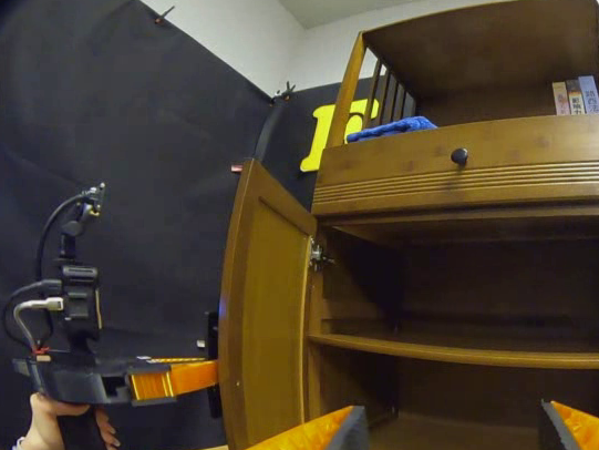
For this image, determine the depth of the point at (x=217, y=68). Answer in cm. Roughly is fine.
121 centimetres

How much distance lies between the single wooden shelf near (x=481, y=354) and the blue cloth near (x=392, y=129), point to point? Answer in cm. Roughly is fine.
47 centimetres

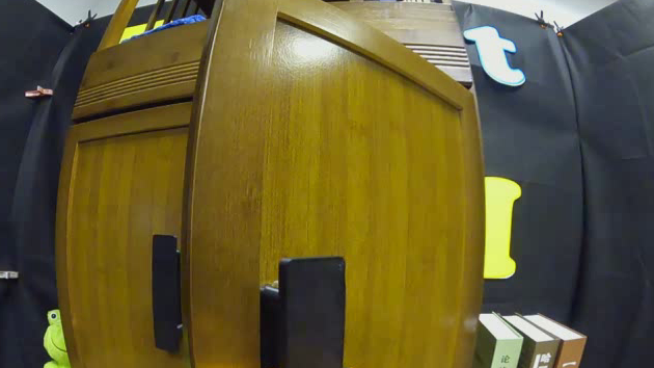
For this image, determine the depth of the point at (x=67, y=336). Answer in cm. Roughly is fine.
34 centimetres

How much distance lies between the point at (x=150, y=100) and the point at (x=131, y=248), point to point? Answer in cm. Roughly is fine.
22 centimetres

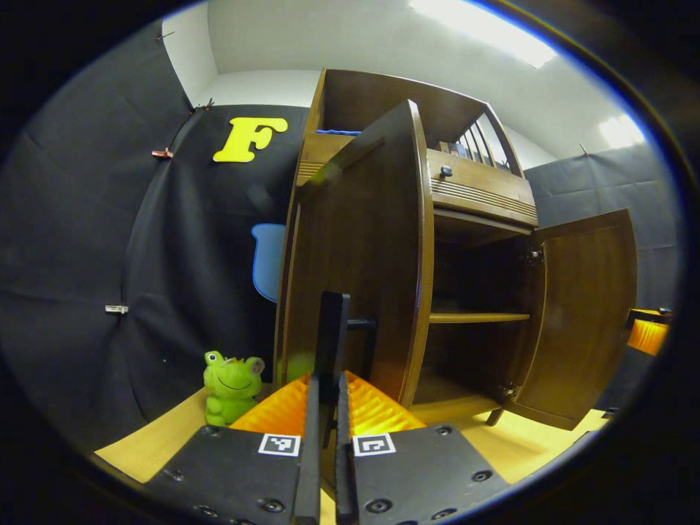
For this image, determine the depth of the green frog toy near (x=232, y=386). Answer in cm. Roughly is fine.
39 centimetres

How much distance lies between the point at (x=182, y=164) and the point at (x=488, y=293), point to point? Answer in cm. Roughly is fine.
130 centimetres

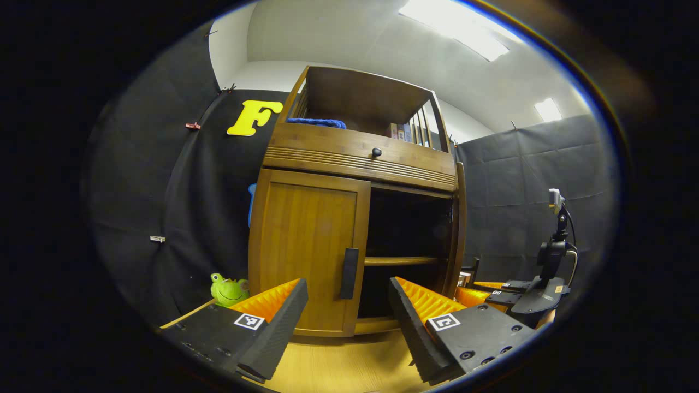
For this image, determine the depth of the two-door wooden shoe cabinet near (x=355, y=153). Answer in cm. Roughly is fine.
45 centimetres

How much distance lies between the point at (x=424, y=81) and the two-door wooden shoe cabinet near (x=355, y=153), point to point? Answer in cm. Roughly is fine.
229 centimetres

